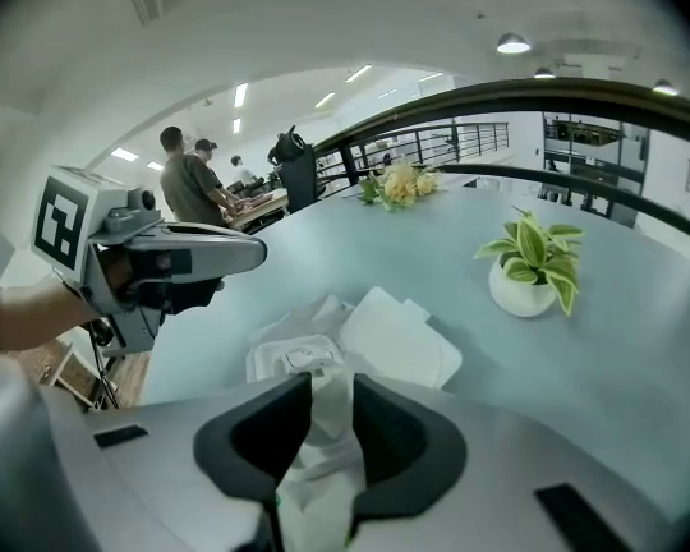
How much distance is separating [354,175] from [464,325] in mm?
1055

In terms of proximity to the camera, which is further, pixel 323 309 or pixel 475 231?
pixel 475 231

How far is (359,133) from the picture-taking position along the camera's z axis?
0.754 meters

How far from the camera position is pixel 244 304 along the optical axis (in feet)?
0.912

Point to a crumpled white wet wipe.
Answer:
(322, 470)

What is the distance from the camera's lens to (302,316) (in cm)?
17.3

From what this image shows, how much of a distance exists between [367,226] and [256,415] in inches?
14.35

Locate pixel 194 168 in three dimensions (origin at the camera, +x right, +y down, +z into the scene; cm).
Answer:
(-97.2, -72.0, 97.1)

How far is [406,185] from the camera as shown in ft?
1.302

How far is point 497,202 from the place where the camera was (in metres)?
0.324

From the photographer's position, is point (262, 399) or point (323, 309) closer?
point (262, 399)

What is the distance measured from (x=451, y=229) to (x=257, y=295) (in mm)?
327

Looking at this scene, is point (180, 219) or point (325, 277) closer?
point (325, 277)

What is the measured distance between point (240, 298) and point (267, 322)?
0.353ft

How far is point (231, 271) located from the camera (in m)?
0.138

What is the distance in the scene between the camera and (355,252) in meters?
0.307

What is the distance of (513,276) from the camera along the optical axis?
0.119m

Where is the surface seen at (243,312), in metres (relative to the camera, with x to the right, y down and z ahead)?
(-0.151, 0.054, 0.262)
